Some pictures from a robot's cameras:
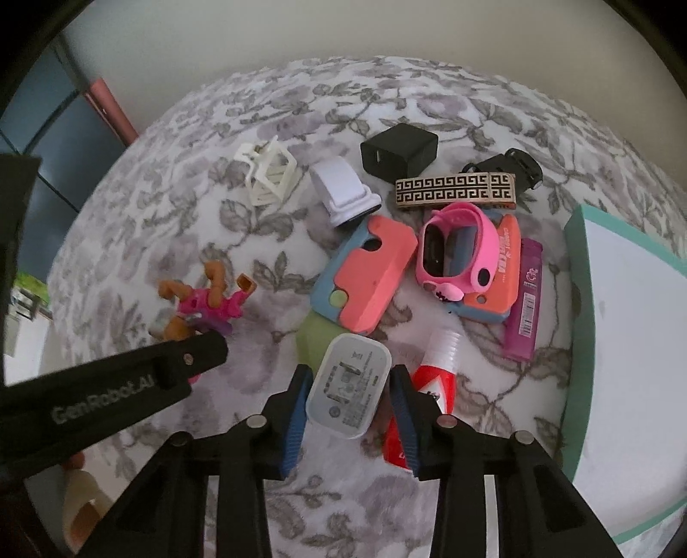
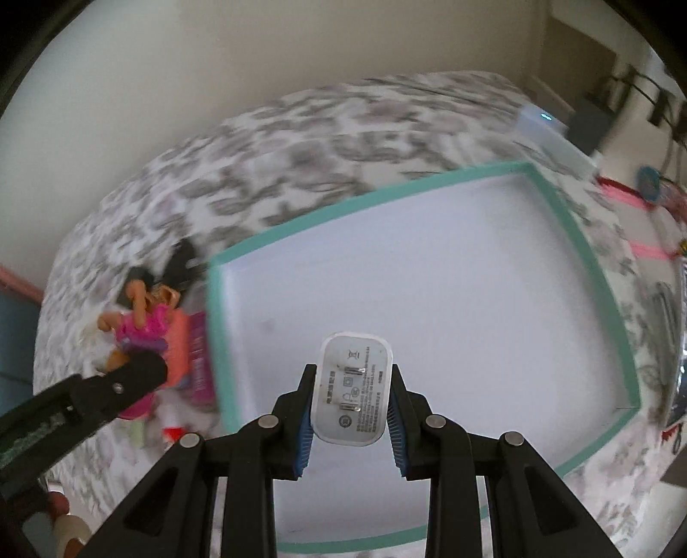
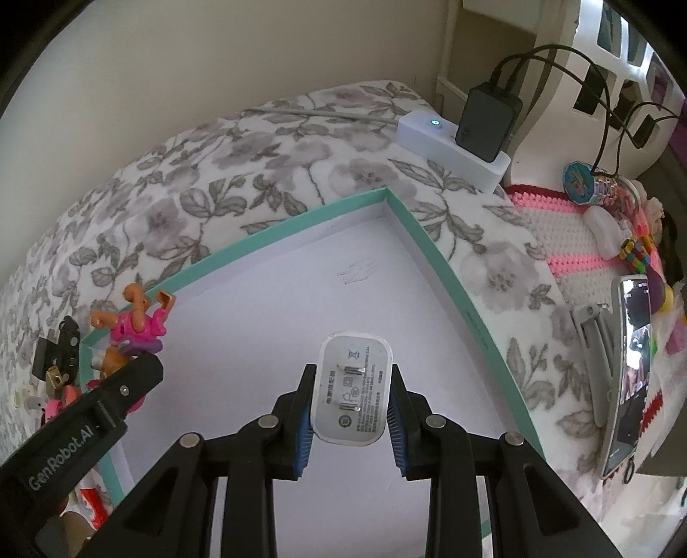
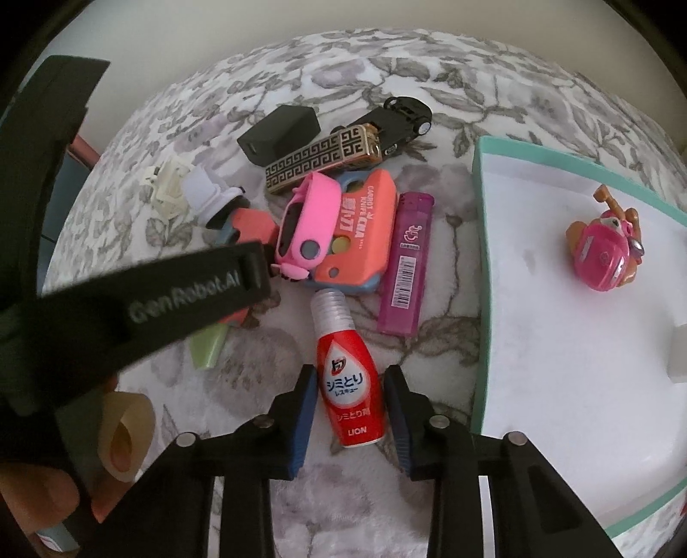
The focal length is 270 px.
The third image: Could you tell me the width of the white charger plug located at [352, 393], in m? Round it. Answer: About 0.03 meters.
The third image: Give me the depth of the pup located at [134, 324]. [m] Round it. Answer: Depth: 0.10 meters.
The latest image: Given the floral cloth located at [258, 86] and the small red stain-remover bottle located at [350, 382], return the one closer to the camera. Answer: The small red stain-remover bottle is the nearer one.
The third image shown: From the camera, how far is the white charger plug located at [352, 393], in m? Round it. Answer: It's roughly 0.09 meters from the lens.
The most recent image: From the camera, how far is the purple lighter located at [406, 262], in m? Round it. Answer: About 0.13 meters.
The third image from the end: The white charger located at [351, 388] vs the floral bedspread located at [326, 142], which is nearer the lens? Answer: the white charger
